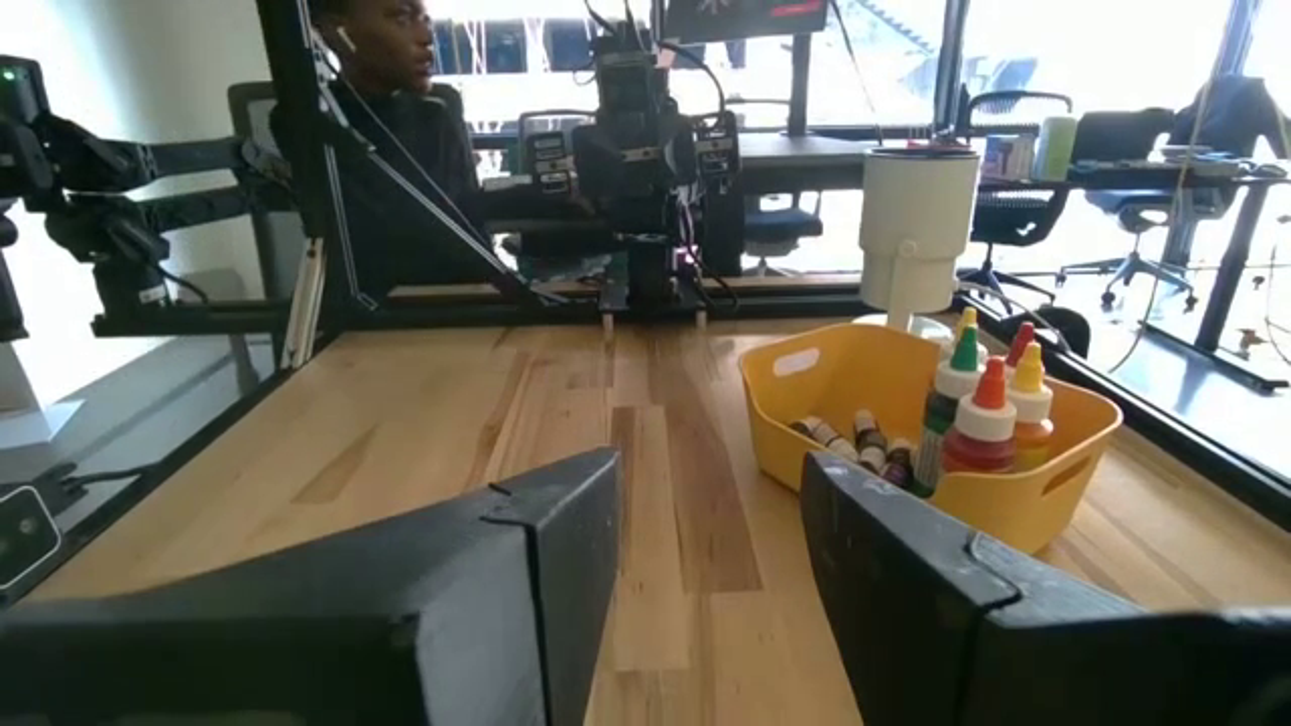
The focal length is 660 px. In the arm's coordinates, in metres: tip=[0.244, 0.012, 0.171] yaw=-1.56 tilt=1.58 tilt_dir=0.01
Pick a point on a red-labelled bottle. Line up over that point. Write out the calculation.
Red-labelled bottle: at (979, 450)
Spot straight below the gripper: below the picture
Offset right in the picture ≈ 0.146 m
Offset up in the picture ≈ 0.195 m
Picture right, in the arm's axes = (cos(yaw), sin(yaw)) = (cos(-1.56), sin(-1.56)) = (0.011, -1.000)
Picture up, in the arm's axes = (-sin(yaw), cos(yaw)) = (1.000, 0.011)
Move = offset right × picture right + offset up × picture up = 0.146 × (0.011, -1.000) + 0.195 × (1.000, 0.011) = (0.197, -0.144) m
Target = tip + move = (0.244, 0.012) + (0.197, -0.144) = (0.441, -0.132) m
Distance to move = √(0.197² + (-0.144)²) = 0.244 m
Lined up before moving (within 0.02 m)? 0.244 ≥ 0.02, so no
